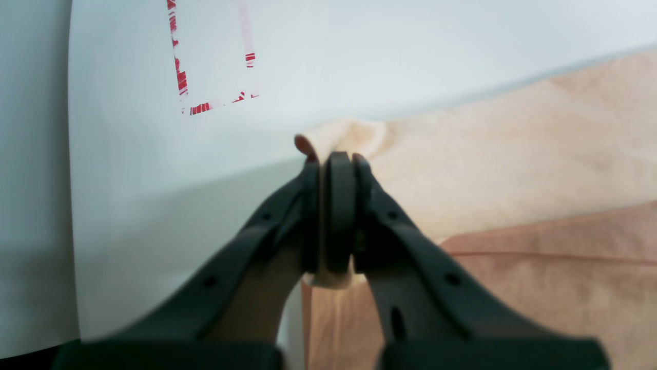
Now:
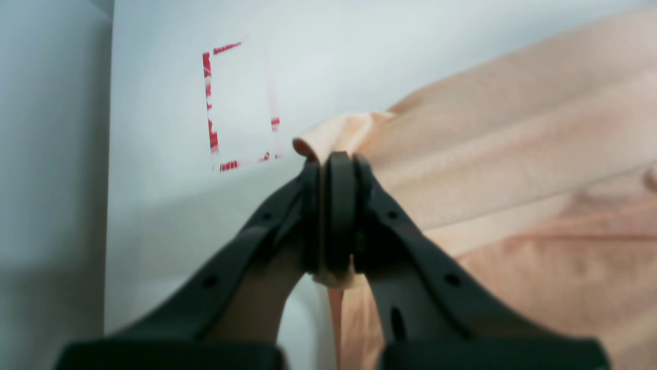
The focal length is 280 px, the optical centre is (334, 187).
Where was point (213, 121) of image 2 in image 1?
[181, 59]
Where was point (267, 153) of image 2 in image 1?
[241, 93]
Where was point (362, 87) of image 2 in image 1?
[347, 14]
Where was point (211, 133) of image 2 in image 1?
[179, 73]
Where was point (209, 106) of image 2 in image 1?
[175, 42]
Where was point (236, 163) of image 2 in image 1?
[208, 106]
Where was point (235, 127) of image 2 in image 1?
[206, 65]
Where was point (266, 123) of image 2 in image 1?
[240, 59]
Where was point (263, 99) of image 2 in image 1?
[236, 32]
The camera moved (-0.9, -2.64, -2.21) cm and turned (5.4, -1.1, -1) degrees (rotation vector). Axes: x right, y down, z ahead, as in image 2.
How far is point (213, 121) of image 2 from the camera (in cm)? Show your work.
Same point in image 1: (181, 59)
Lens distortion: small
Without the rotation = (181, 59) rotated by (-5.4, 1.1, 1) degrees = (195, 88)
Disparity in y = 88 − 121 = -33 px
Pixels from centre = 88 − 187 = -99 px
Depth = (focal length × move down − pixels from centre × move ahead) / disparity = (280 × (-2.64) − (-99) × (-2.21)) / (-33) = (-739.2 − 218.79) / (-33) = -957.99 / (-33) = 29.0 cm
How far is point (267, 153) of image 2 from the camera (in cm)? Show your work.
Same point in image 1: (241, 93)
Lens distortion: small
Without the rotation = (241, 93) rotated by (-5.4, 1.1, 1) degrees = (251, 121)
Disparity in y = 121 − 153 = -32 px
Pixels from centre = 121 − 187 = -66 px
Depth = (focal length × move down − pixels from centre × move ahead) / disparity = (280 × (-2.64) − (-66) × (-2.21)) / (-32) = (-739.2 − 145.86) / (-32) = -885.06 / (-32) = 27.7 cm
